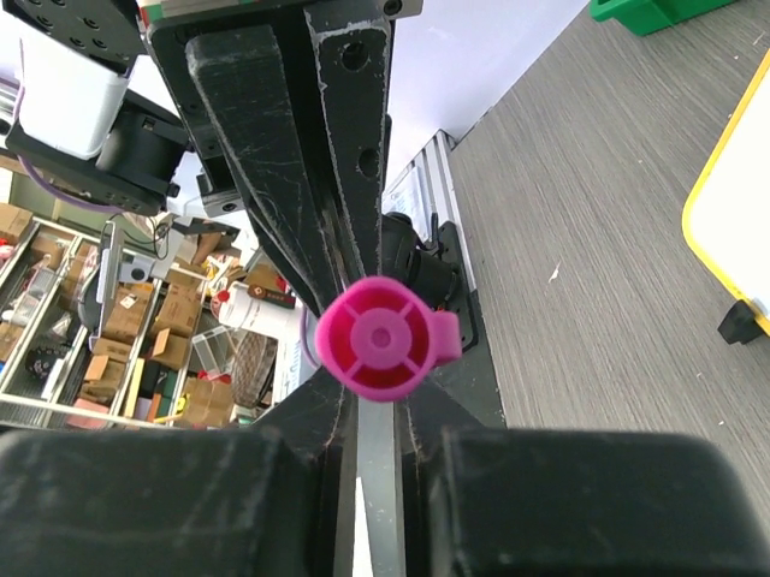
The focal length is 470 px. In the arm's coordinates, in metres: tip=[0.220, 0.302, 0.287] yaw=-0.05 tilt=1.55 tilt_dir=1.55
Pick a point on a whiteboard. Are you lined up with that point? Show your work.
Whiteboard: at (726, 227)
Going straight down, the gripper lands at: (745, 486)
Gap right in the image: about 0.064 m, after correcting for the viewing angle (in raw pixels, the point is left of the landing spot)
Gap up in the image: about 0.139 m
Image right, in the arm's axes = (cos(yaw), sin(yaw)) = (cos(-0.05), sin(-0.05)) = (0.999, -0.050)
Image up, in the arm's axes = (-sin(yaw), cos(yaw)) = (0.050, 0.999)
Move = gap right * image right + gap up * image up = 0.064 * (0.999, -0.050) + 0.139 * (0.050, 0.999) = (0.071, 0.136) m
Goal = tip + move = (0.220, 0.302) + (0.071, 0.136) = (0.291, 0.438) m
Length of the move = sqrt(0.071^2 + 0.136^2) = 0.153 m
Lined up (within 0.02 m)? 0.153 >= 0.02, so no
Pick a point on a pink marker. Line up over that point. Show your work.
Pink marker: at (380, 339)
Going straight down, the gripper lands at: (745, 486)
Gap right in the image: about 0.053 m, after correcting for the viewing angle (in raw pixels, the point is left of the landing spot)
Gap up in the image: about -0.037 m, after correcting for the viewing angle (in raw pixels, the point is above the landing spot)
Image right, in the arm's axes = (cos(yaw), sin(yaw)) = (cos(-0.05), sin(-0.05)) = (0.999, -0.050)
Image up, in the arm's axes = (-sin(yaw), cos(yaw)) = (0.050, 0.999)
Move = gap right * image right + gap up * image up = 0.053 * (0.999, -0.050) + (-0.037) * (0.050, 0.999) = (0.051, -0.040) m
Goal = tip + move = (0.220, 0.302) + (0.051, -0.040) = (0.271, 0.262) m
Length of the move = sqrt(0.051^2 + (-0.040)^2) = 0.065 m
Lined up before the move (within 0.02 m)? 0.065 >= 0.02, so no
